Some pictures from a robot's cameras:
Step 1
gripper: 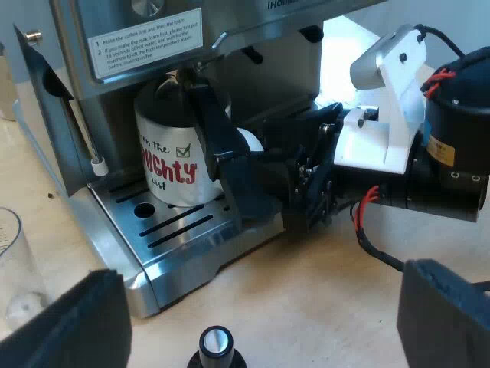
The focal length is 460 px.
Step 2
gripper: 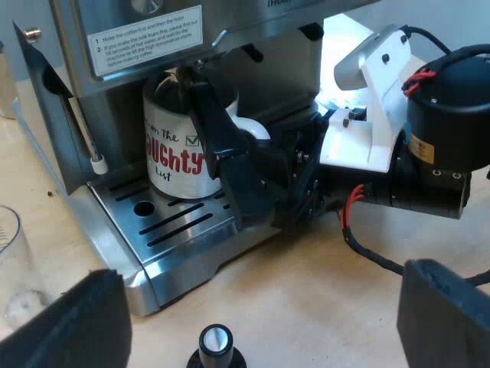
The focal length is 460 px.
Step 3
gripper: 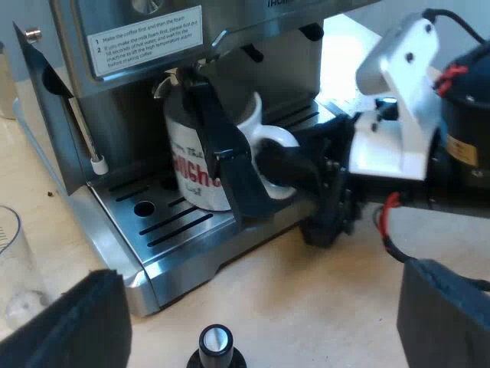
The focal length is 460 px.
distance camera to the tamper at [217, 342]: 33cm.
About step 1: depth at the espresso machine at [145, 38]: 26cm.
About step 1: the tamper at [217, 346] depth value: 33cm.
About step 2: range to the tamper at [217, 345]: 33cm.
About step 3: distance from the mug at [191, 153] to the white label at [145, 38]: 13cm.
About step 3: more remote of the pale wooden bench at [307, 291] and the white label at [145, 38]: The pale wooden bench.
